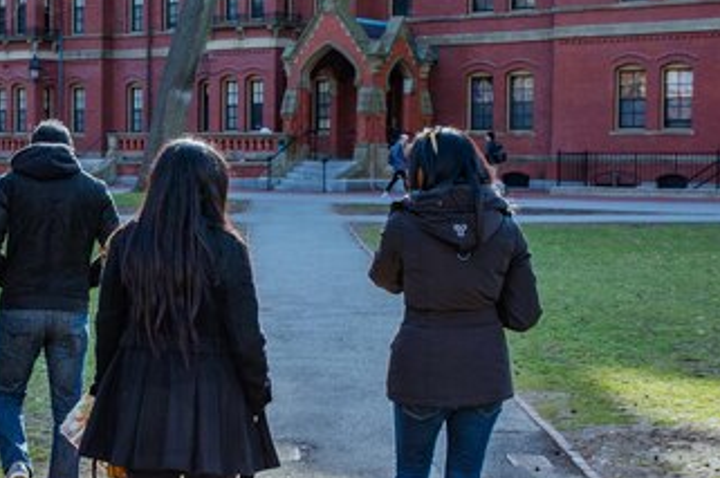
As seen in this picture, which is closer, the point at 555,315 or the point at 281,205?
the point at 555,315

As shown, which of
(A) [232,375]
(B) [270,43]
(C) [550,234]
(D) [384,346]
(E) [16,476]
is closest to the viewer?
(A) [232,375]

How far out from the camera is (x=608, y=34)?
42.4 meters

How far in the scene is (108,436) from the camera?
469cm

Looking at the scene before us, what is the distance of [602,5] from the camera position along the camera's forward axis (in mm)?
42422

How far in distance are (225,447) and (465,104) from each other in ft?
136

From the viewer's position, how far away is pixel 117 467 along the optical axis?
15.4 feet

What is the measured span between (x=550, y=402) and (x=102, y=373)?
5.62 meters

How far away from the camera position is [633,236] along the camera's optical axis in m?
24.4

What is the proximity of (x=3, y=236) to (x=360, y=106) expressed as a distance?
1453 inches

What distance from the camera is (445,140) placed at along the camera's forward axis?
17.5ft

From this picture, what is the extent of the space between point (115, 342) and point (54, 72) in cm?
5188

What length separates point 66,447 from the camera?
21.6 feet

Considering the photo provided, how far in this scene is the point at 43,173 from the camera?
6600mm

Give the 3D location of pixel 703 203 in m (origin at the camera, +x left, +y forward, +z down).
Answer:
(-8.71, 37.31, -0.92)

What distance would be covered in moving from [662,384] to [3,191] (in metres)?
5.68

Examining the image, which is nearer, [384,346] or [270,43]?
[384,346]

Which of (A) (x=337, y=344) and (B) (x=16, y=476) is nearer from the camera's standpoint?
(B) (x=16, y=476)

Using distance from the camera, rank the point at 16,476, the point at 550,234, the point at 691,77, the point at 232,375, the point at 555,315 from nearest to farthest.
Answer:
the point at 232,375, the point at 16,476, the point at 555,315, the point at 550,234, the point at 691,77

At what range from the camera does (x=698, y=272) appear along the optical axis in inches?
730

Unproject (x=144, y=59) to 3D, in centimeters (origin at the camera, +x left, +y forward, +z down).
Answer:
(809, 5302, -676)

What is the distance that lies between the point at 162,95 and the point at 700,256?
43.8 feet

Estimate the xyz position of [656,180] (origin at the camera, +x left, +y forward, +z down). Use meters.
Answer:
(-8.37, 41.41, -1.67)
